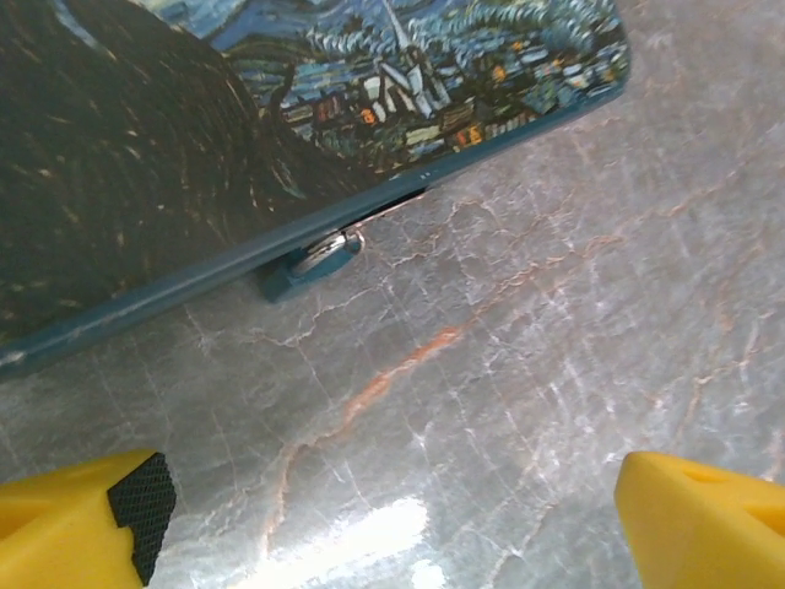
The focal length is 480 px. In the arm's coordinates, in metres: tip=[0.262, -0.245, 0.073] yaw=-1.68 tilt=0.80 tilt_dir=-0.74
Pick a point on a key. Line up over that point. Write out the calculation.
Key: pixel (321, 255)
Spot straight below the gripper: (290, 439)
Error right in the picture ≈ -0.006 m, after correcting for the viewing angle (in raw pixels, the point is right of the landing spot)
Error up in the picture ≈ 0.048 m
Picture right, in the arm's axes = (cos(yaw), sin(yaw)) = (cos(-1.68), sin(-1.68)) = (-0.109, -0.994)
Picture up, in the arm's axes = (-sin(yaw), cos(yaw)) = (0.994, -0.109)
Move = error right × picture right + error up × picture up = -0.006 × (-0.109, -0.994) + 0.048 × (0.994, -0.109) = (0.048, 0.001) m
New position = tip + move = (0.262, -0.245) + (0.048, 0.001) = (0.310, -0.244) m
Length of the move = √(0.048² + 0.001²) = 0.048 m
Lined up to begin with (within 0.02 m)? 0.048 ≥ 0.02, so no
